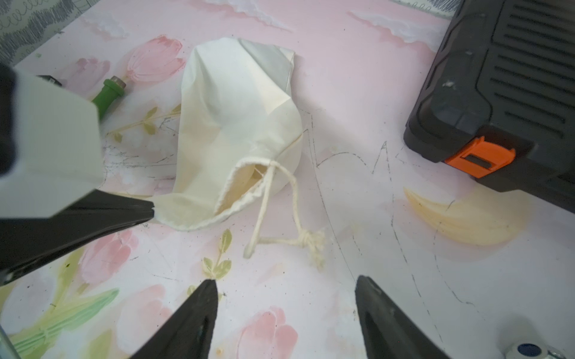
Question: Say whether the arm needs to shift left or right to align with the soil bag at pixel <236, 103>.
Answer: Left

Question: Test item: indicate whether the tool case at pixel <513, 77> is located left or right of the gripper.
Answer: Right

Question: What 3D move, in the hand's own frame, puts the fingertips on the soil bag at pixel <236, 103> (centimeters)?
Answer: 6.2 cm left, 5.1 cm up, 19.6 cm forward

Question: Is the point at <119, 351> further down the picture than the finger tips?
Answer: Yes

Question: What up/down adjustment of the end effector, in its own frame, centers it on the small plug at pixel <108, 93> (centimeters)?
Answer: 5.4 cm up

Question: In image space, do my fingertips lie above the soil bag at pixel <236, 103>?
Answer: No

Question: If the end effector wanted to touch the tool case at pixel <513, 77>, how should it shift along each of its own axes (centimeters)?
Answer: 23.3 cm right, 8.0 cm up, 16.6 cm forward

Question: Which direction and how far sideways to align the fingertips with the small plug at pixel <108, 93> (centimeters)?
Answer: 28.6 cm left

